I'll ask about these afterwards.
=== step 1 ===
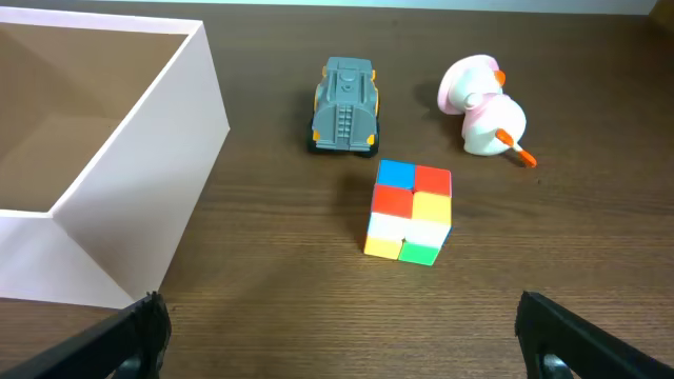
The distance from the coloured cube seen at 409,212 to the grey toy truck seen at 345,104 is 101 mm.
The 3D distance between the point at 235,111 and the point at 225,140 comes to 45 mm.
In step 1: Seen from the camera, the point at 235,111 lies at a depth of 349 mm.
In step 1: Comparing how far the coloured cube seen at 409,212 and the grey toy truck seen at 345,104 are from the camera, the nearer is the coloured cube.
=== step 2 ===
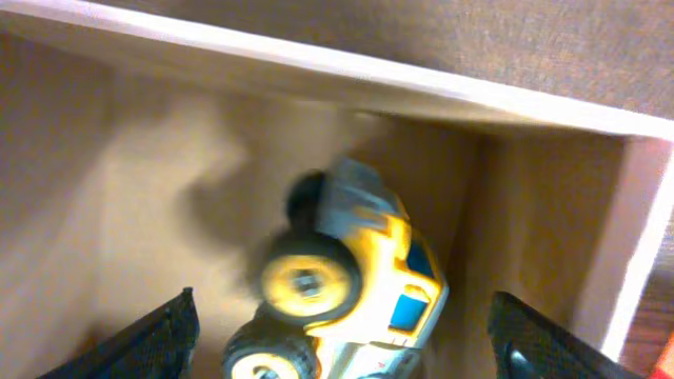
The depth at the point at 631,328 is 177 mm.
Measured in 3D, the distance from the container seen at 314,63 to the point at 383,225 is 62 mm.
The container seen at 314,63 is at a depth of 70 mm.
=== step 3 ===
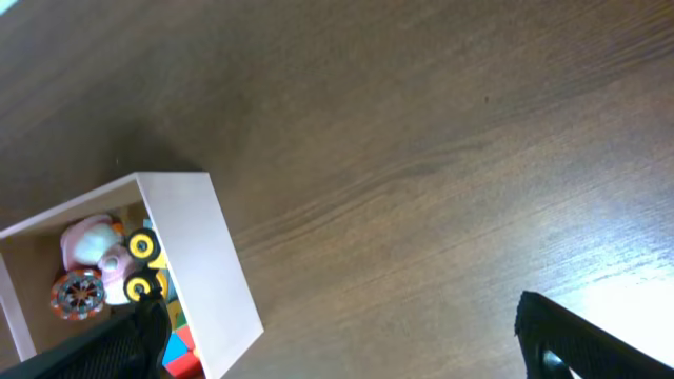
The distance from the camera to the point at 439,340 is 327 mm.
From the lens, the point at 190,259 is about 293 mm away.
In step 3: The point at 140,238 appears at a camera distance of 321 mm.
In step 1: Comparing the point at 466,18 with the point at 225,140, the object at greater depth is the point at 466,18.
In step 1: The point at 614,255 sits 252 mm from the camera.
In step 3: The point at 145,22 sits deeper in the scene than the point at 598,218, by 93 mm.
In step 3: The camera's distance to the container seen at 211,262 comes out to 320 mm.
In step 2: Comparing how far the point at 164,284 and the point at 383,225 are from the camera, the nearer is the point at 383,225.
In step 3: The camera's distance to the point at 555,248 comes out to 303 mm.
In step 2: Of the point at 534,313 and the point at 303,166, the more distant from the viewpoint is the point at 303,166.
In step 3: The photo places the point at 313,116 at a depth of 348 mm.
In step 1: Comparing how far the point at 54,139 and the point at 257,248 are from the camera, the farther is the point at 54,139.
